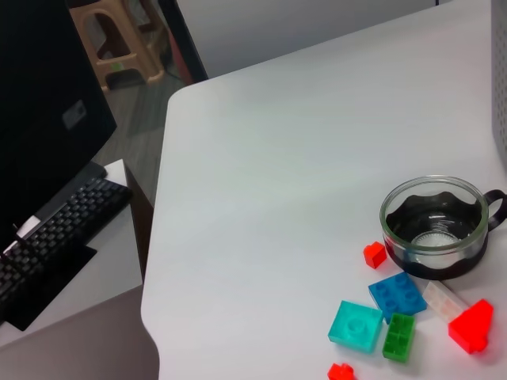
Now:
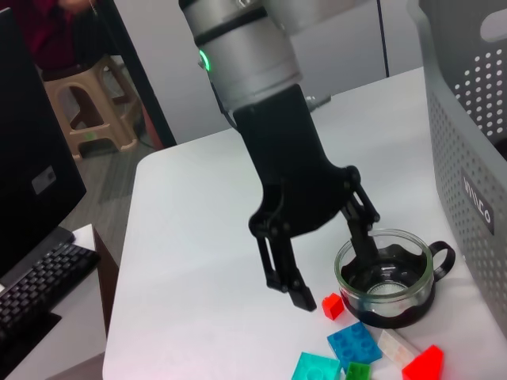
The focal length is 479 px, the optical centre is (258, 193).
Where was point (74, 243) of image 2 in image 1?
[107, 178]
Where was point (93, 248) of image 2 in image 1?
[125, 184]
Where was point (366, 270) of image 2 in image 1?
[412, 218]
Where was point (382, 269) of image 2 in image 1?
[430, 218]
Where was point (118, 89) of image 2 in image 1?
[144, 16]
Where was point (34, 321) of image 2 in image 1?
[71, 253]
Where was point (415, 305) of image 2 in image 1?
[466, 258]
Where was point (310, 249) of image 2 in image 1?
[350, 194]
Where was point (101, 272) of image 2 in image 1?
[134, 209]
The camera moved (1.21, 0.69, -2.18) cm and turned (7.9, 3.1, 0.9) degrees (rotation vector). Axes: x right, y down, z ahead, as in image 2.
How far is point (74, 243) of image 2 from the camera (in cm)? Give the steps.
Same point in image 1: (107, 178)
Lens distortion: small
With the camera's turn undone = (107, 178) rotated by (-7.9, -3.1, -0.9) degrees = (77, 247)
Shift in y = 247 - 243 = 4 px, too small to triangulate
Depth by eye ~ 96.2 cm
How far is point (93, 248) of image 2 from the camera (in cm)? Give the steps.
Same point in image 1: (125, 184)
Lens distortion: small
With the camera's turn undone = (125, 184) rotated by (-7.9, -3.1, -0.9) degrees = (96, 253)
Shift in y = 253 - 248 = 5 px, too small to triangulate
Depth by eye ~ 94.0 cm
